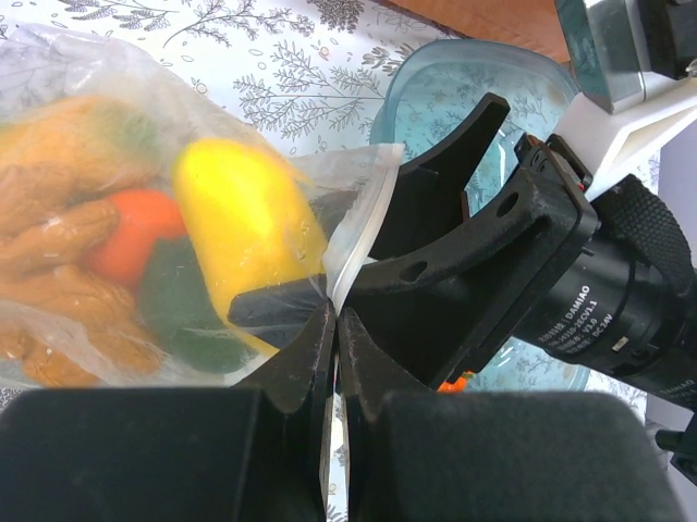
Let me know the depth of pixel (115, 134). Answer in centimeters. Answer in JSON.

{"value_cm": 26.9}

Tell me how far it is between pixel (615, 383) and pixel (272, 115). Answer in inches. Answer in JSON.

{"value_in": 23.8}

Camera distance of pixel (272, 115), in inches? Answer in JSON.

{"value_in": 14.1}

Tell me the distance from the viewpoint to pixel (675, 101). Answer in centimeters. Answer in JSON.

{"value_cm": 12.4}

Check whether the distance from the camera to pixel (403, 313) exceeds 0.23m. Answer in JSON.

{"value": false}

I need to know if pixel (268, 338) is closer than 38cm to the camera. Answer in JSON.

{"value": true}

